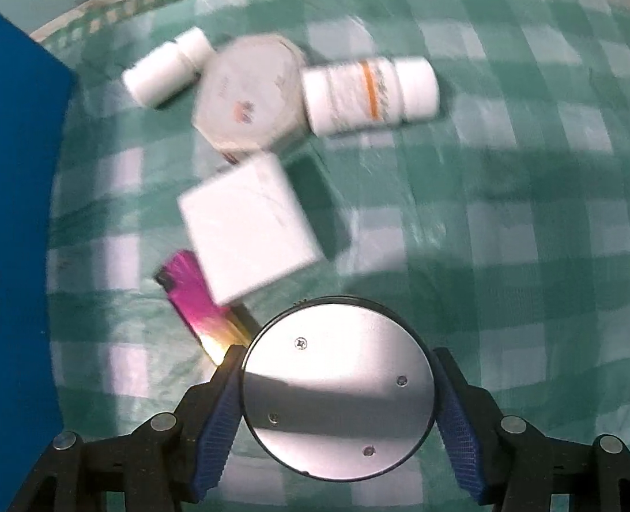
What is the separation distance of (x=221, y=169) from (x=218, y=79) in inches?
1.83

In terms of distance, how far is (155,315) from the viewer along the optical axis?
0.168 meters

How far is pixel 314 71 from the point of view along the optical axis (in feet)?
0.459

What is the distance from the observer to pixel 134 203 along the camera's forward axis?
176 millimetres

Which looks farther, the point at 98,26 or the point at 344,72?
the point at 98,26

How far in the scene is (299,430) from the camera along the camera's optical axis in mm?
99

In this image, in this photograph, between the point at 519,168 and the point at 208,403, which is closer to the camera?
the point at 208,403

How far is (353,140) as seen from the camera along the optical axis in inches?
6.48

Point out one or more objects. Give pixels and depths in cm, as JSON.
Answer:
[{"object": "white square box", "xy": [249, 226], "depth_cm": 13.9}, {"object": "octagonal box", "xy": [252, 93], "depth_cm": 15.2}, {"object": "green checked cloth", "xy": [554, 266], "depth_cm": 14.5}, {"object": "pink lighter", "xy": [194, 301], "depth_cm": 15.5}, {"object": "round silver disc", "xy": [338, 390], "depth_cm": 10.0}]

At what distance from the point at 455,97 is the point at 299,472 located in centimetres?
18.1

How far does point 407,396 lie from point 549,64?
20.0 centimetres

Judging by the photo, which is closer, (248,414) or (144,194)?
(248,414)

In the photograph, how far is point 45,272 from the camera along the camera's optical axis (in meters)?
0.178

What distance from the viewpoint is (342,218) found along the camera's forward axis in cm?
16.2

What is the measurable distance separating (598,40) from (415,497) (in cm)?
30.5

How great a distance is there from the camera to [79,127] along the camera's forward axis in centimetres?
18.9

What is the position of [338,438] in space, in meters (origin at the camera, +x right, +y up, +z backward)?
(0.006, -0.055, -0.098)

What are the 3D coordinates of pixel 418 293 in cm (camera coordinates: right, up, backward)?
(4.6, -1.7, -15.4)
